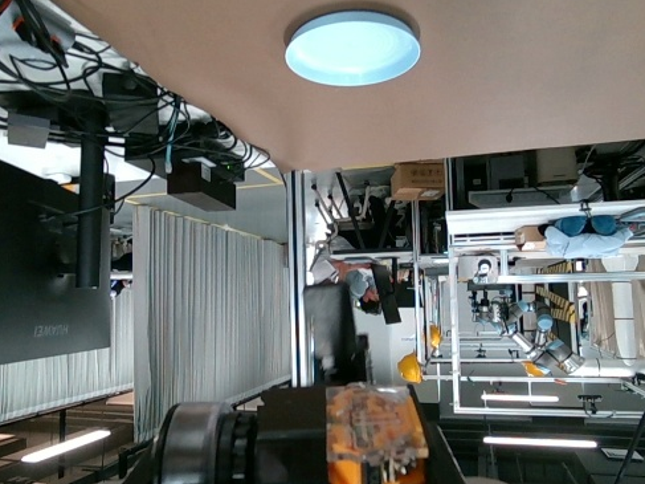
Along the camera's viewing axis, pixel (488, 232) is 8.7 ft out.
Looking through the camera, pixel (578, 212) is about 7.0 ft away.
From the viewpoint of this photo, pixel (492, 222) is 8.0 ft away.
